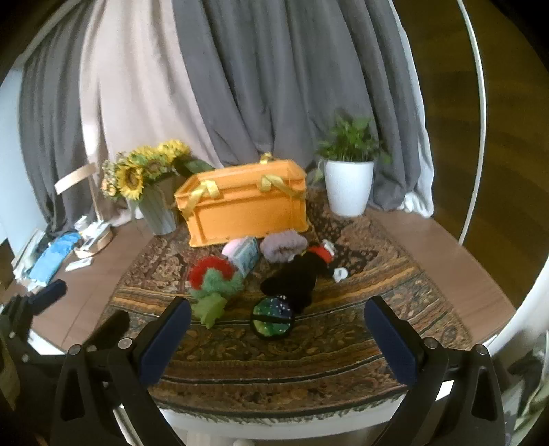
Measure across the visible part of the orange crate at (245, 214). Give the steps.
True size ≈ 28.5 cm
Edge pixels: (178, 209), (307, 189)
Size in pixels = √((307 - 178)² + (209 - 189)²) = 131 px
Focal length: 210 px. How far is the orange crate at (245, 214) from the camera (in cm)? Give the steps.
Distance from the camera = focal length × true size / size in pixels = 210 × 28.5 / 131 = 45.7 cm
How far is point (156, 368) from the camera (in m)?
0.063
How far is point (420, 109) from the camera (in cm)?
42.4
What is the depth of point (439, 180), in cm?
45.9
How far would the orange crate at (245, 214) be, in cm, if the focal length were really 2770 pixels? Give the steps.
Distance from the camera = focal length × true size / size in pixels = 2770 × 28.5 / 131 = 602.6 cm
